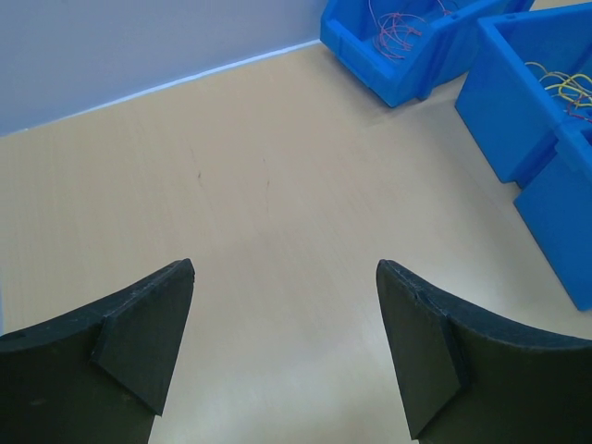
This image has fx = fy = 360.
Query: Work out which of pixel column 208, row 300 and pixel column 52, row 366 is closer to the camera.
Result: Pixel column 52, row 366
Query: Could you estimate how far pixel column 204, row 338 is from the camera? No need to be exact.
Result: ~33 centimetres
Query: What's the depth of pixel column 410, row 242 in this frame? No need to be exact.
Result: ~37 centimetres
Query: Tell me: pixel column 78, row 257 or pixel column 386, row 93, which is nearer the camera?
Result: Pixel column 78, row 257
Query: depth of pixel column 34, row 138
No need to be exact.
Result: ~44 centimetres
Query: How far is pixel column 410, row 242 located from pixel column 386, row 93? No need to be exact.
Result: ~19 centimetres
